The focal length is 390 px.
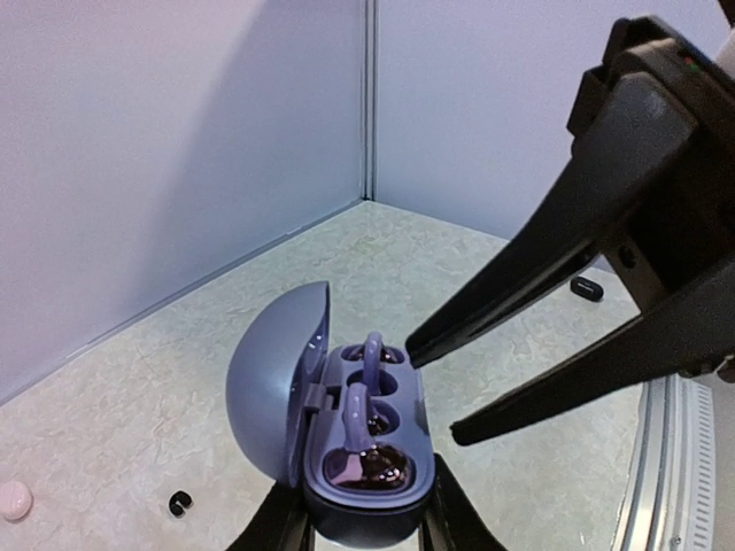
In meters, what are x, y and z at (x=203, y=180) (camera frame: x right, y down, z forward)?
(-0.283, -0.158, 0.641)

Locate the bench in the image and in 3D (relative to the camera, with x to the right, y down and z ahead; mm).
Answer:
(149, 379), at (-289, 147, 460)

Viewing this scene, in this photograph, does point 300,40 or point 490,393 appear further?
point 300,40

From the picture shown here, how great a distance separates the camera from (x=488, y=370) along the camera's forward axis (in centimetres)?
49.0

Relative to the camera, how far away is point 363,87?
3.009 feet

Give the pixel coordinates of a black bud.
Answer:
[586, 287]

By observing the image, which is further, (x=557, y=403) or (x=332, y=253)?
(x=332, y=253)

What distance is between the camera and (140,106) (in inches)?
19.46

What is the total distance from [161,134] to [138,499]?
516 millimetres

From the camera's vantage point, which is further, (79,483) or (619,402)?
(619,402)

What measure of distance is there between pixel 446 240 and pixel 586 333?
14.20 inches

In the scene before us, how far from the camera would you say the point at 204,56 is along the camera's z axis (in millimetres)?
550

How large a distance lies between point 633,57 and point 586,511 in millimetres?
413

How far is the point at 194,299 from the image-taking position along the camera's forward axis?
0.623m

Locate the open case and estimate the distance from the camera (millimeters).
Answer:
(345, 488), 66 millimeters

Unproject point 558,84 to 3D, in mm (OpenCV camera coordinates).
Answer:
(393, -377, 665)

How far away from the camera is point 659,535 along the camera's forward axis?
258 mm

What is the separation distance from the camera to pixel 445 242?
80.2cm

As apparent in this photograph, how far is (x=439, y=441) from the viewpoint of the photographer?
1.301 feet

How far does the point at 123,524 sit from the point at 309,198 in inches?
29.39
